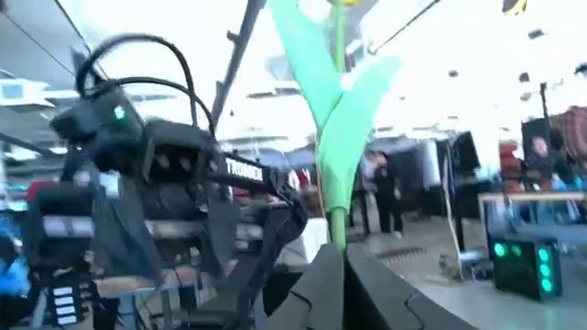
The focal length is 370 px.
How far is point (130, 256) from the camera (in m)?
0.258
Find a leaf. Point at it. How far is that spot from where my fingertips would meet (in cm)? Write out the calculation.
Where the fingertips would meet: pixel (334, 264), depth ~ 10.9 cm
Leaf: pixel (348, 128), depth ~ 12.7 cm
Ahead = object depth - fingertip depth = 12.7 - 10.9 = 1.8 cm
Right of the fingertips ~ 0.7 cm
Down from the fingertips ~ -4.4 cm
Straight-line distance = sqrt(ahead**2 + right**2 + down**2) = sqrt(1.8**2 + 0.7**2 + (-4.4)**2) = 4.8 cm
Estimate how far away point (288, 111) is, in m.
4.854
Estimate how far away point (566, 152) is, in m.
3.189
